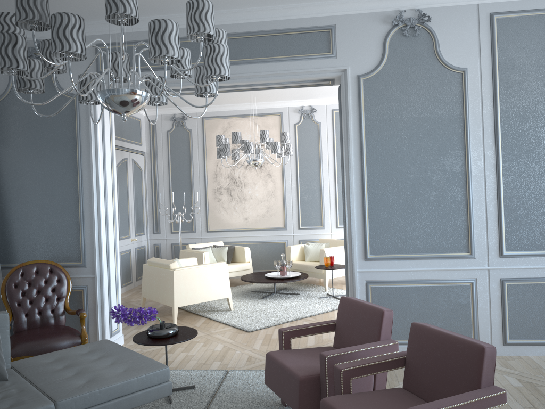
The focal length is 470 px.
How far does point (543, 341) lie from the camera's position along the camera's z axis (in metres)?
3.51

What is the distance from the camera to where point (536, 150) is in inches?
139

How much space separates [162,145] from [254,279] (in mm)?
2980

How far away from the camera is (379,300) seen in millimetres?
3655

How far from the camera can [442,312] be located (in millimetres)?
3600

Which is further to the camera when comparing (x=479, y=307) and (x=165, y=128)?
(x=165, y=128)

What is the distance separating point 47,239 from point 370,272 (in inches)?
105

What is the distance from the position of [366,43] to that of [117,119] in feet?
13.8

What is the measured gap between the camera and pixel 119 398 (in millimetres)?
2353

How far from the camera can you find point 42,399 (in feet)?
7.15

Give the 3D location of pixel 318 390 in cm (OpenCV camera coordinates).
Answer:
(23, 98, 238)

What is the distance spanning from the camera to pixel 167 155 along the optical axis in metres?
7.61

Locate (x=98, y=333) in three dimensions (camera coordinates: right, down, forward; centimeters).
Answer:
(-144, 114, 390)

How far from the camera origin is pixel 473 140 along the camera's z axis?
3573 millimetres

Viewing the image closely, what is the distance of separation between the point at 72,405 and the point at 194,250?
14.8 feet

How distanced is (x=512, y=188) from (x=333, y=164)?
3885 mm

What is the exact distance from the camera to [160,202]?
279 inches

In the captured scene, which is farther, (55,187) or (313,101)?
(313,101)

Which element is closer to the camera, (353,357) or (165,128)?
(353,357)

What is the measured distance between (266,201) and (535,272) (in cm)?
444

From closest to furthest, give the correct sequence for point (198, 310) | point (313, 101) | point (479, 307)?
point (479, 307), point (198, 310), point (313, 101)

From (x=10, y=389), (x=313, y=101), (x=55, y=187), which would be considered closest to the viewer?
(x=10, y=389)

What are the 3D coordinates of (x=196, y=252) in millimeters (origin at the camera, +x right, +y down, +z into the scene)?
(-1058, 774, 6538)
